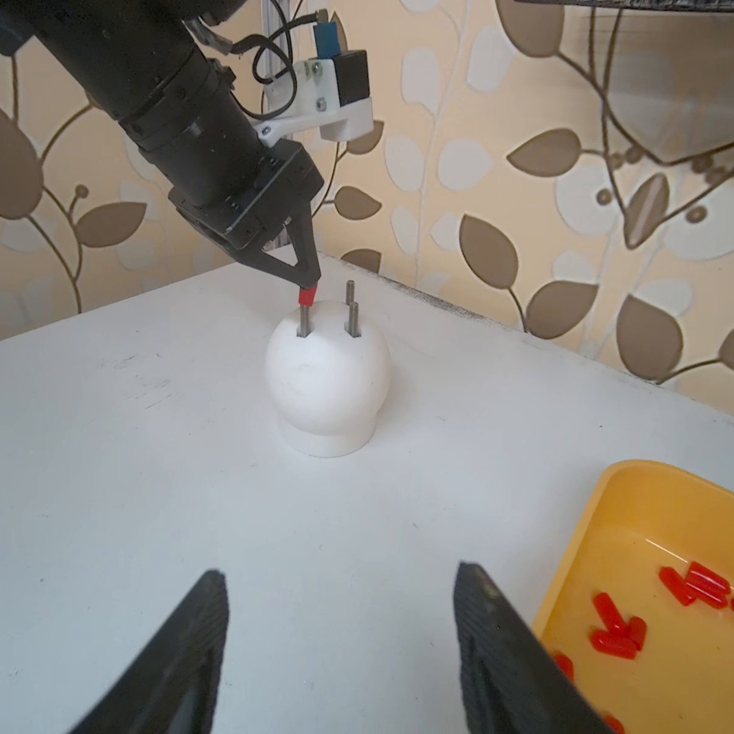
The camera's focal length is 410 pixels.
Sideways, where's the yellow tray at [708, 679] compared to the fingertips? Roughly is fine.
9 inches to the right
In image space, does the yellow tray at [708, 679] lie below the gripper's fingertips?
Yes
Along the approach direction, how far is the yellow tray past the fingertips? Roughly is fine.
3 inches
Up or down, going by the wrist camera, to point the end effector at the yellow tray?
Down
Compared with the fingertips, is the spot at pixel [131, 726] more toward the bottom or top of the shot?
Bottom
